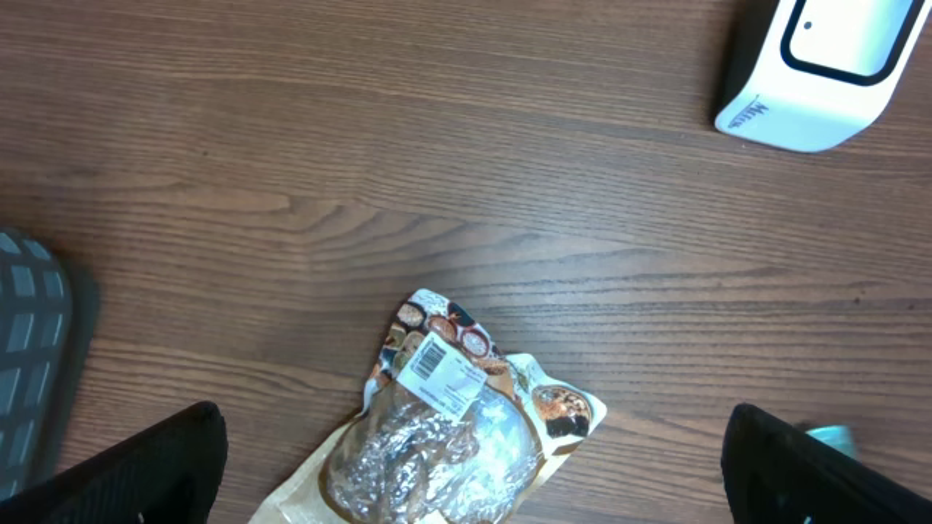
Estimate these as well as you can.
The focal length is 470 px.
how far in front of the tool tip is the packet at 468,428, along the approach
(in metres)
Estimated 0.158 m.

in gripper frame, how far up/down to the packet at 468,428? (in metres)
It's 0.159 m down in the gripper's frame.

